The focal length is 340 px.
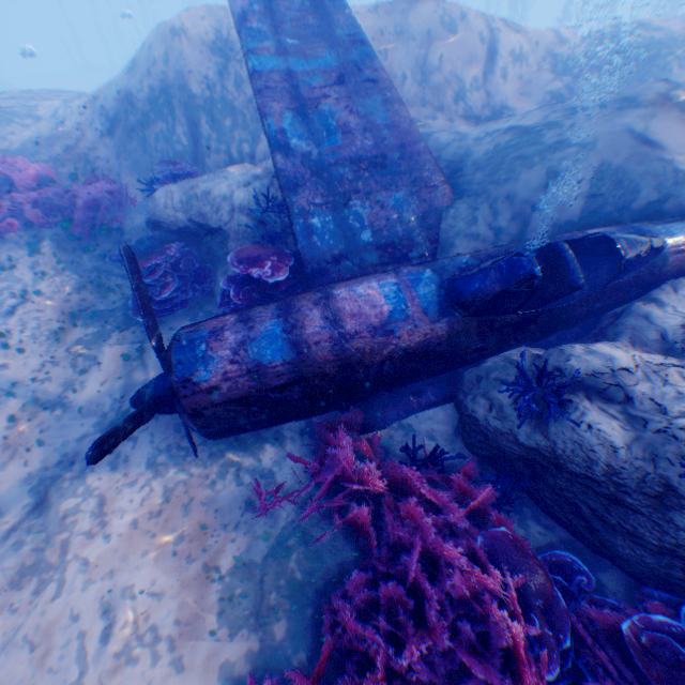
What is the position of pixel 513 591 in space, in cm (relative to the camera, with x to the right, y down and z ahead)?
(137, 200, 276)

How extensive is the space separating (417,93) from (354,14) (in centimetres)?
246

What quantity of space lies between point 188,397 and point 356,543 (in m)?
2.29

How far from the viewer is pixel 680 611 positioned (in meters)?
3.07

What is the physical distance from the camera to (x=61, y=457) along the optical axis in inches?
167

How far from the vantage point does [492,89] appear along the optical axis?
7461 millimetres

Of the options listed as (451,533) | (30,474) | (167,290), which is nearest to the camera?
(451,533)

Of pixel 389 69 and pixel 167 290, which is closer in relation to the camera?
pixel 167 290

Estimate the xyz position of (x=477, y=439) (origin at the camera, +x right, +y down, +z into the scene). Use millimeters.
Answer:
(1641, 1174, 4152)

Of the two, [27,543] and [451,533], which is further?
[27,543]

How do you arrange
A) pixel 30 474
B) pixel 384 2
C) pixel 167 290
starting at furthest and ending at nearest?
pixel 384 2, pixel 167 290, pixel 30 474

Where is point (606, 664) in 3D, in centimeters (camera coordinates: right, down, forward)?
(200, 244, 260)

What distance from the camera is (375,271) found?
4984 millimetres

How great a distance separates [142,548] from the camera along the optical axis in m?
3.52

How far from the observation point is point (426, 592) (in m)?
2.85

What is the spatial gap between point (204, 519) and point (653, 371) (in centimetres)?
485

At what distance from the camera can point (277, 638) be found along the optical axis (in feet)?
9.86

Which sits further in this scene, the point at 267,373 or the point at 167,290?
the point at 167,290

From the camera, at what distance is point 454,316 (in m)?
3.60

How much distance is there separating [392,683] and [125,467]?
3565mm

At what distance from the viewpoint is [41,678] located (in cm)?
282

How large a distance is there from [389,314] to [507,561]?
8.23 ft

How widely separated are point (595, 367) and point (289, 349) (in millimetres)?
3131
